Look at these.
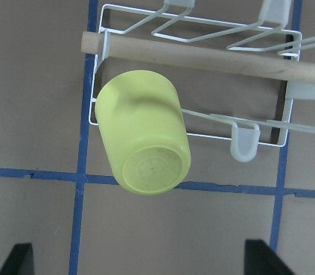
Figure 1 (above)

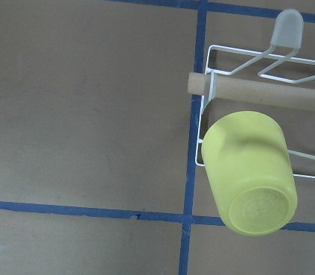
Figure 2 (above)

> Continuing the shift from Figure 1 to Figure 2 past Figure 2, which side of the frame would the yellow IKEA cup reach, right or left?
right
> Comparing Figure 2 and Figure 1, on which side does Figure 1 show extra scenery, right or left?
right
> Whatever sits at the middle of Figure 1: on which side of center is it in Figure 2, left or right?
right
